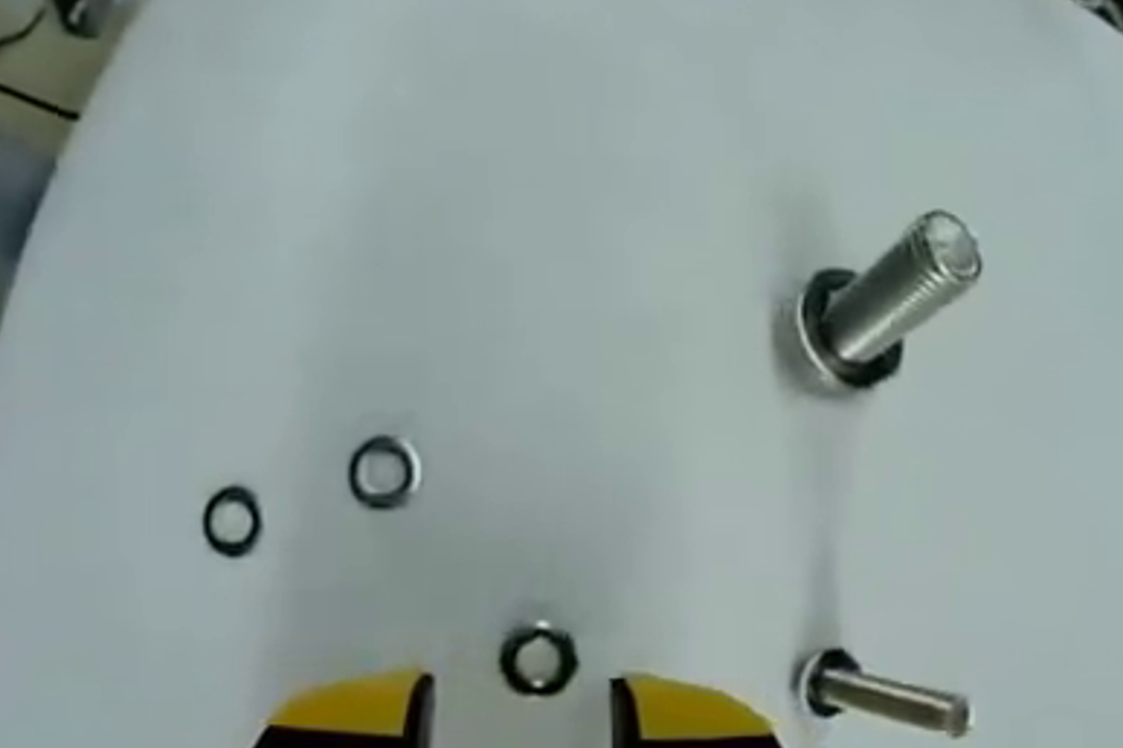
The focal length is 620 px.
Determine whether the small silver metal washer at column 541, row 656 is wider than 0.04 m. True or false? False.
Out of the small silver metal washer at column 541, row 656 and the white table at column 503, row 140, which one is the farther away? Looks like the white table.
